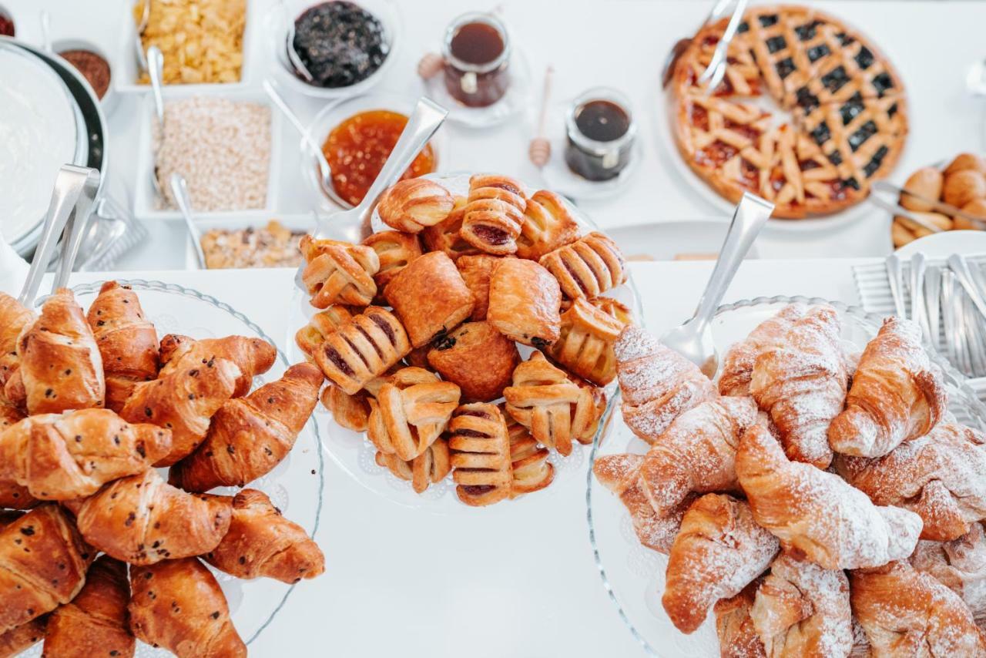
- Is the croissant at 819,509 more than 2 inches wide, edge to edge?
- yes
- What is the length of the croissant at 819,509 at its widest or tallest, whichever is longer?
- 5.3 inches
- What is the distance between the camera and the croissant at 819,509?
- 30.9 inches
